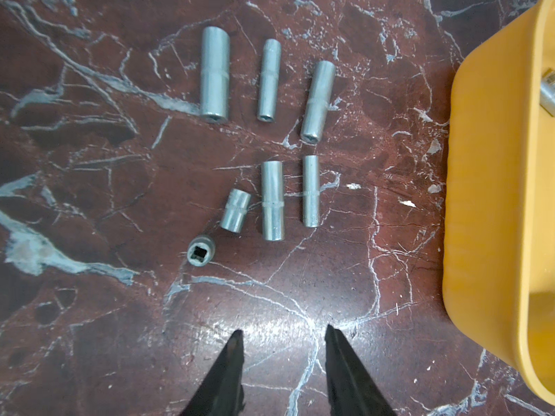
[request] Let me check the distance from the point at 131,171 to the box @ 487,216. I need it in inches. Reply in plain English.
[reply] The actual distance between the point at 131,171 and the box @ 487,216 is close to 8.9 inches.
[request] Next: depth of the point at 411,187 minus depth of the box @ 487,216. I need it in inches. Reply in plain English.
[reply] In this image, the point at 411,187 is behind the box @ 487,216 by roughly 1.5 inches.
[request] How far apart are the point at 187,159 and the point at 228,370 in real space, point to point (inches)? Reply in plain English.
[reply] The point at 228,370 lies at a distance from the point at 187,159 of about 4.6 inches.
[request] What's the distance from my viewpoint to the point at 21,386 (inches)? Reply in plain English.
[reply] In camera coordinates, the point at 21,386 has a depth of 5.4 inches.
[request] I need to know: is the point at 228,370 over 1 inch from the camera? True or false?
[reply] True
